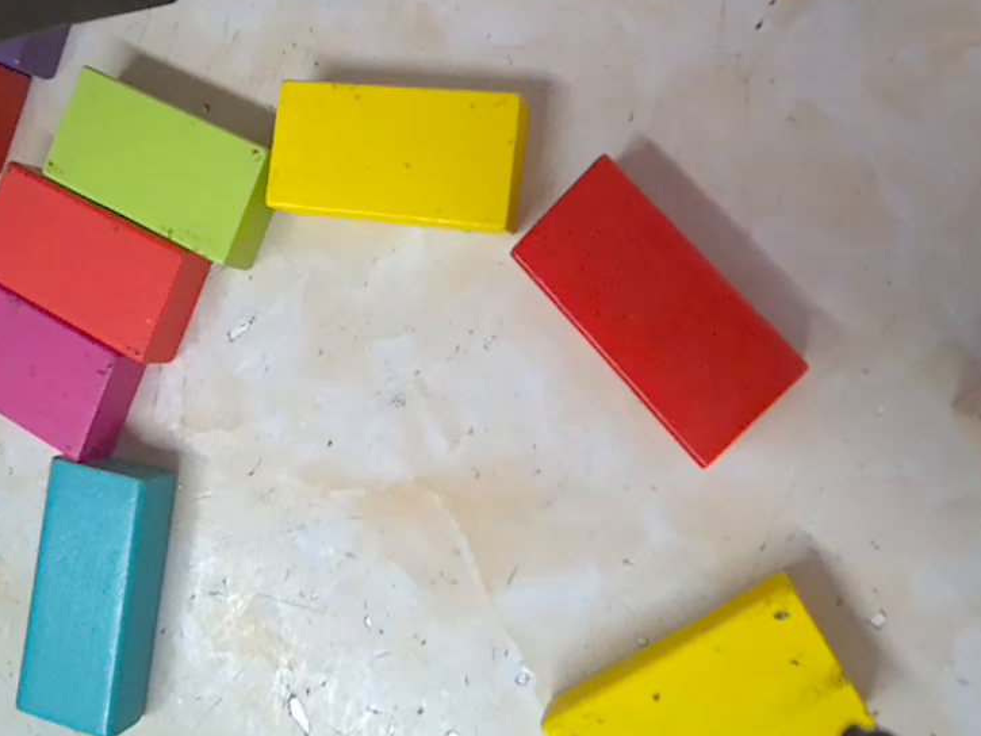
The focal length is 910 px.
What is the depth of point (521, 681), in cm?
21.5
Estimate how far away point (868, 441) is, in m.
0.198
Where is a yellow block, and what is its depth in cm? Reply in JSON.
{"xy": [698, 712], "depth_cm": 18.9}
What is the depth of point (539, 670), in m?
0.214
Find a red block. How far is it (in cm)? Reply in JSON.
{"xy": [659, 306], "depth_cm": 19.8}
